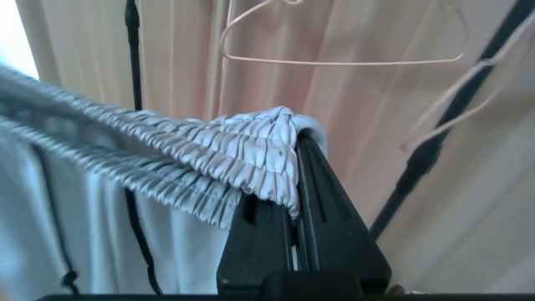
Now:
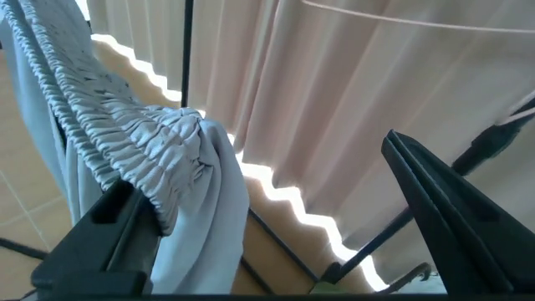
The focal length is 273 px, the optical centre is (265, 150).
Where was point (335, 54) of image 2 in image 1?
[282, 98]
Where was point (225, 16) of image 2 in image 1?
[174, 74]
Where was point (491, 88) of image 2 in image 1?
[421, 111]
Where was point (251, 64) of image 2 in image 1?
[206, 116]
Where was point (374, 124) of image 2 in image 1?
[329, 156]
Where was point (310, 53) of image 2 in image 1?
[259, 99]
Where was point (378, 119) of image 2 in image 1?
[332, 152]
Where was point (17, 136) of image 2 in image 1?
out of view
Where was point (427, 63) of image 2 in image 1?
[363, 96]
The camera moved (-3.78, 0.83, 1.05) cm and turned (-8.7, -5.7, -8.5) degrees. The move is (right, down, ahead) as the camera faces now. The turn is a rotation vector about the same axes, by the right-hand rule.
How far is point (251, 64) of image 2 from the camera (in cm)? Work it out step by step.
In image 1: (206, 116)
Lens distortion: small
Without the rotation = (206, 116) rotated by (8.7, 5.7, 8.5) degrees = (241, 67)
Shift in x = 241 − 251 = -10 px
Pixels from centre = 241 − 265 = -24 px
Depth = (focal length × move right − pixels from centre × move ahead) ÷ shift = (273 × (-3.78) − (-24) × 1.05) ÷ (-10) = (-1031.94 − (-25.2)) ÷ (-10) = -1006.74 ÷ (-10) = 100.7 cm
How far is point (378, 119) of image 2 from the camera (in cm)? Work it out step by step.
In image 1: (332, 152)
Lens distortion: small
Without the rotation = (332, 152) rotated by (8.7, 5.7, 8.5) degrees = (364, 122)
Shift in x = 364 − 378 = -14 px
Pixels from centre = 364 − 265 = 99 px
Depth = (focal length × move right − pixels from centre × move ahead) ÷ shift = (273 × (-3.78) − 99 × 1.05) ÷ (-14) = (-1031.94 − 103.95) ÷ (-14) = -1135.89 ÷ (-14) = 81.1 cm
